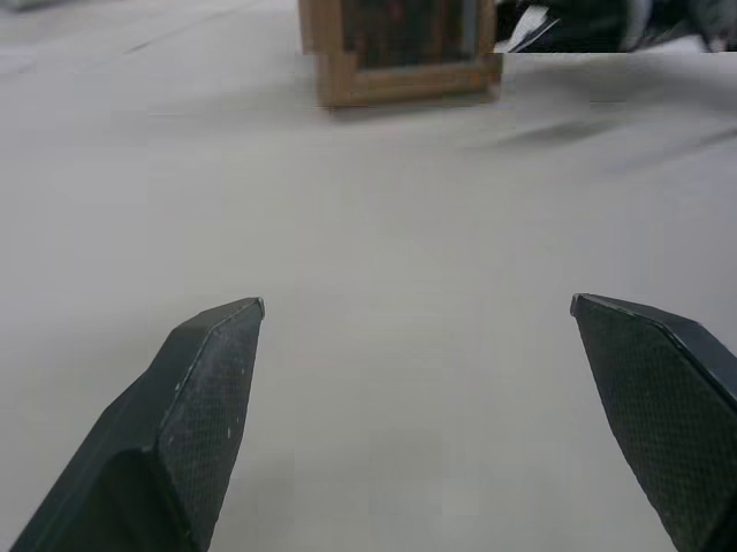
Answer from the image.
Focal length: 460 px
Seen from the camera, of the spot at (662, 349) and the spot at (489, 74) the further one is the spot at (489, 74).
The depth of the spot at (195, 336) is 7.3 cm.
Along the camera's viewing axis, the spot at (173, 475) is 5.9 cm out.
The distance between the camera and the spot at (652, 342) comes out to 7.4 cm.
